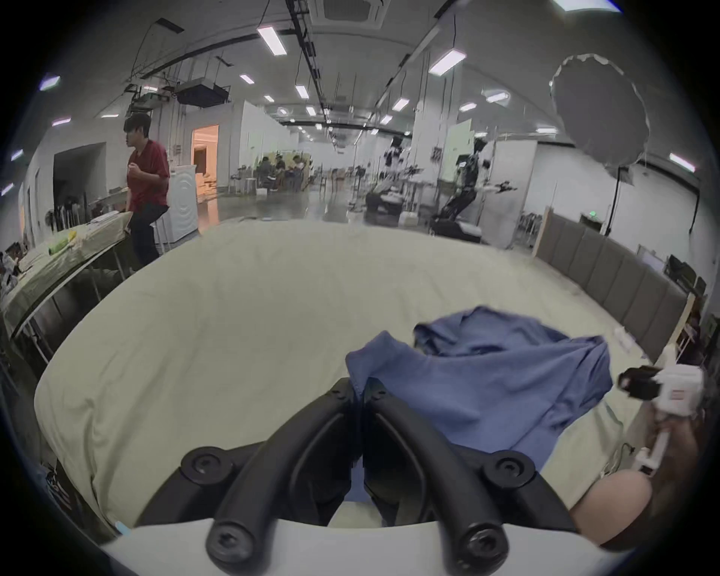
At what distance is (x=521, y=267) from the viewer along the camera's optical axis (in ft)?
2.890

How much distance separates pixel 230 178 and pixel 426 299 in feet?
23.475

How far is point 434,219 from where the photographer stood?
2.688 meters

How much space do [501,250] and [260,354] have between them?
4.394ft

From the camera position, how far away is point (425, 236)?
41.44 inches

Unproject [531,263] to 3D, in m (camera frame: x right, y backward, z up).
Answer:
(1.041, -1.014, 0.158)

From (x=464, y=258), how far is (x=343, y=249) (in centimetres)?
50.9

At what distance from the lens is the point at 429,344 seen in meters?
0.333

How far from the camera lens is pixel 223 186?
549.0cm

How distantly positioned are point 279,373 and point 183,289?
343 millimetres

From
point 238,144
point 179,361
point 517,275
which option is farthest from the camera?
point 238,144

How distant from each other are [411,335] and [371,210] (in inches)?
155.11

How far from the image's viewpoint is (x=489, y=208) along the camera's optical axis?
2.975m

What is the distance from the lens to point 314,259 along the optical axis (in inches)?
23.50

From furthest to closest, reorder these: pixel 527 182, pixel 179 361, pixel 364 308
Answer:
1. pixel 527 182
2. pixel 364 308
3. pixel 179 361

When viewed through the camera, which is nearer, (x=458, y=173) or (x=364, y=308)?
(x=364, y=308)

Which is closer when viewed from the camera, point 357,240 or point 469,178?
point 357,240

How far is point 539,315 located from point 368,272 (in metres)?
0.530

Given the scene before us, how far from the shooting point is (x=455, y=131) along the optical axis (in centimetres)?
322.6

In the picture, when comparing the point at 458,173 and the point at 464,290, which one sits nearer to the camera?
the point at 464,290

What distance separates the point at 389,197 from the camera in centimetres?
385.5

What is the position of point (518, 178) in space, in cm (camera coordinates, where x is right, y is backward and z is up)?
(224.5, -219.8, 156.9)

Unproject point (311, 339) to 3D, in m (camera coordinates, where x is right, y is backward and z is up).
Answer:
(-0.076, -0.322, -0.080)
